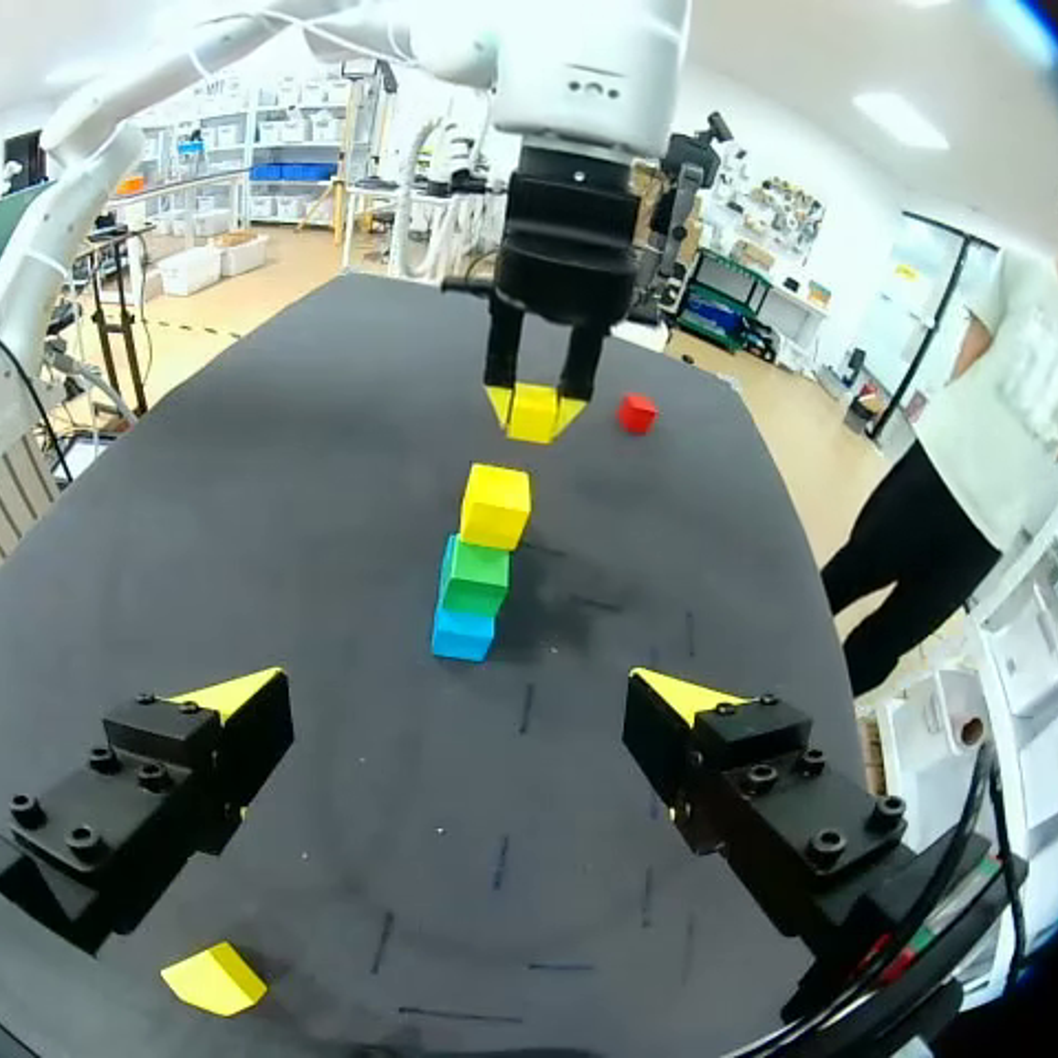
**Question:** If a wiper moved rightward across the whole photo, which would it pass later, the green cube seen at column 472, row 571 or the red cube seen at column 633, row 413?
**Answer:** the red cube

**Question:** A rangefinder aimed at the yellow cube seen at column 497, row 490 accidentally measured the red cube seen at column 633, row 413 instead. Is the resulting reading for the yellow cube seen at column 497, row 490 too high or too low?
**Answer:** too high

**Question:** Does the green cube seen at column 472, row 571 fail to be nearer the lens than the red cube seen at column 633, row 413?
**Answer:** no

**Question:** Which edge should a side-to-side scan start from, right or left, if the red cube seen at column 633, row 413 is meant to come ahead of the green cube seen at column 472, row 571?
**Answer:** right

